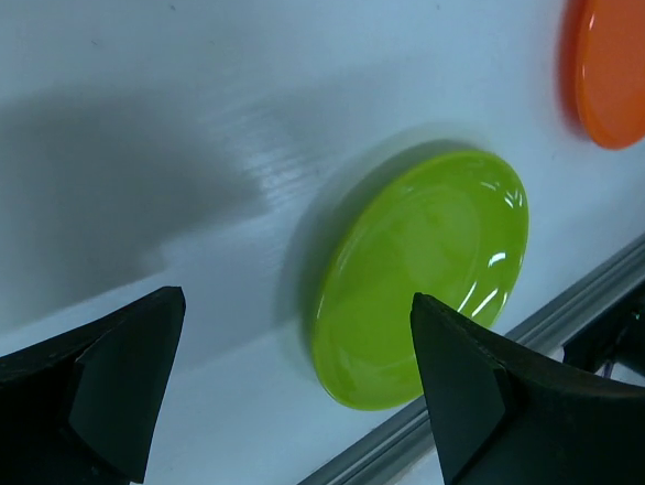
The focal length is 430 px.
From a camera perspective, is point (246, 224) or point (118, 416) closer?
point (118, 416)

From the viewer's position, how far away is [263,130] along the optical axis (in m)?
0.161

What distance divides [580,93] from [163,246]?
0.784 ft

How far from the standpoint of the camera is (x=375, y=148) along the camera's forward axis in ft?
0.635

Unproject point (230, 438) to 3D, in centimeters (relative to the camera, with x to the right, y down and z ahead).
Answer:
(-4.6, 9.9, 21.4)

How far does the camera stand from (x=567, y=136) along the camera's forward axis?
277mm

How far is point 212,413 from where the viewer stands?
20.1 centimetres

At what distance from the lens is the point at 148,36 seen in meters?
0.128

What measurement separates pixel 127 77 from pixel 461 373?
0.124m

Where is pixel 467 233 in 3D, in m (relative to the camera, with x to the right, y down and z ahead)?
(0.083, -0.005, 0.249)

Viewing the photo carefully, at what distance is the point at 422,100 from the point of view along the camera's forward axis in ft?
0.649

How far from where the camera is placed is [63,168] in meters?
0.129

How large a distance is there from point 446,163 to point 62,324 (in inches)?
7.04

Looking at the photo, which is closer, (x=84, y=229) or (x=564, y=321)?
(x=84, y=229)

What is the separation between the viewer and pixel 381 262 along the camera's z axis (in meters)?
0.219

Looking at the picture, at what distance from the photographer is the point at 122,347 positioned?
4.04 inches

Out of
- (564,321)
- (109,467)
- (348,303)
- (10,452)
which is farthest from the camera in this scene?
(564,321)

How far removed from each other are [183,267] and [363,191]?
0.285 ft

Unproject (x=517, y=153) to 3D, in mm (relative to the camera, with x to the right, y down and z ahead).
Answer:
(114, -52, 255)

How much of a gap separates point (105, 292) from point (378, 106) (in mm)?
131

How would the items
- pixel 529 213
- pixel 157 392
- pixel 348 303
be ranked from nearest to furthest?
pixel 157 392, pixel 348 303, pixel 529 213

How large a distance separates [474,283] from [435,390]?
162 mm

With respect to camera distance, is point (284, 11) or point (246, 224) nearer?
point (284, 11)
